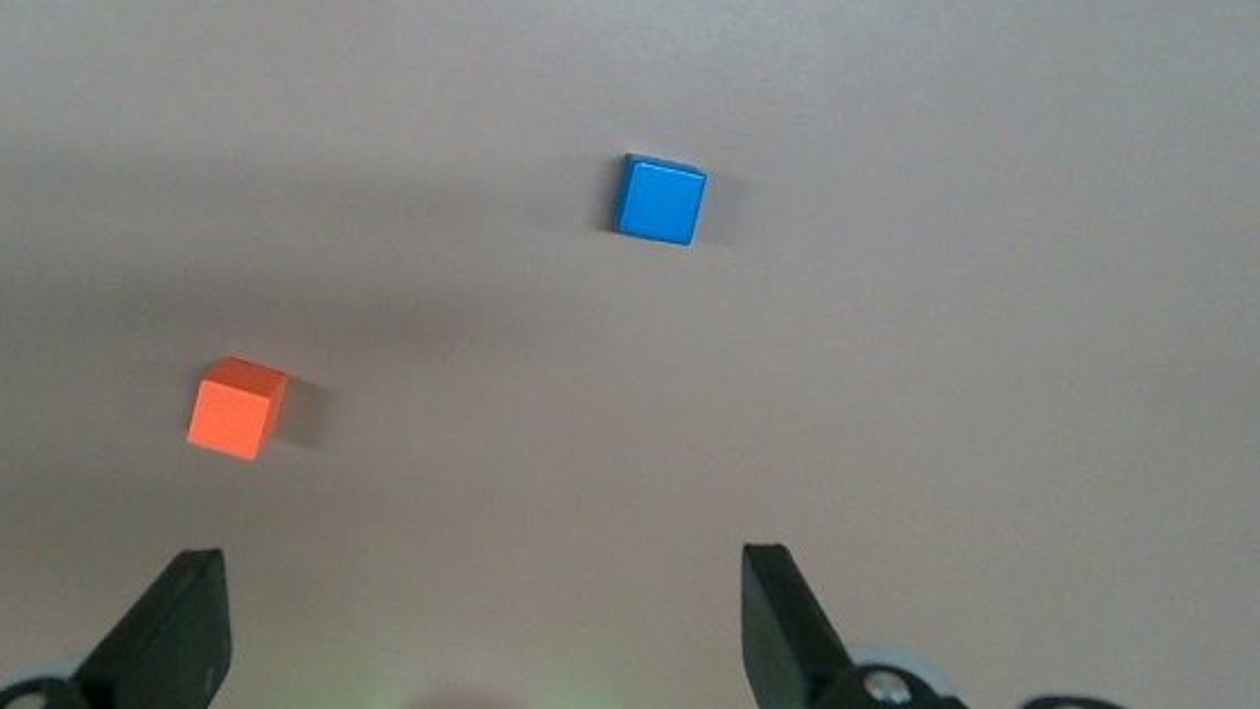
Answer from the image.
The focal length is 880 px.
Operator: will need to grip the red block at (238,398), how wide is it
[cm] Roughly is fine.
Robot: Just about 6 cm.
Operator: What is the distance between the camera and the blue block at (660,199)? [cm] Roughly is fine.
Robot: 58 cm, roughly.
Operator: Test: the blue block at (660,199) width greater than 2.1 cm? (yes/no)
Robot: Yes.
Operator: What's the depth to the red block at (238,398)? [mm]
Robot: It's roughly 607 mm from the lens.
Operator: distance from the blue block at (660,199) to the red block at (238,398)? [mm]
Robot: Estimated: 322 mm.
